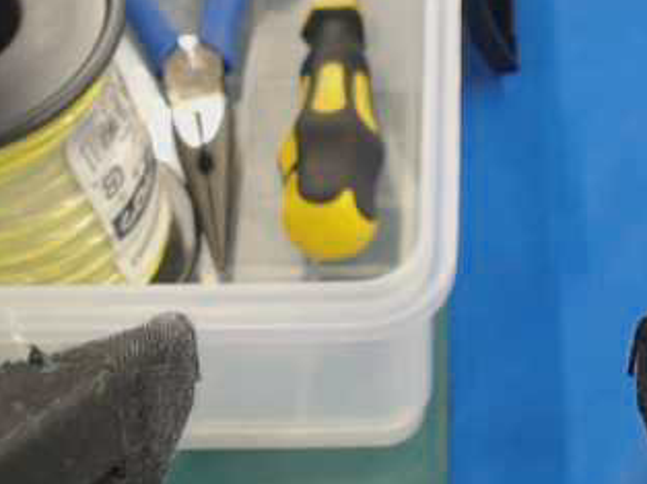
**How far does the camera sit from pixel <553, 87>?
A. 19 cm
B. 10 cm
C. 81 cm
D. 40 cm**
D. 40 cm

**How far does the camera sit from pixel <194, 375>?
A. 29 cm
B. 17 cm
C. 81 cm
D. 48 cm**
B. 17 cm

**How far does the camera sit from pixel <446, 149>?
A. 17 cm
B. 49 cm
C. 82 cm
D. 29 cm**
D. 29 cm

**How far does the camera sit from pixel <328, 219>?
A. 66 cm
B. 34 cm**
B. 34 cm

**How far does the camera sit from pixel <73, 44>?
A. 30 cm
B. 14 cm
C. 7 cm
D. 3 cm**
A. 30 cm

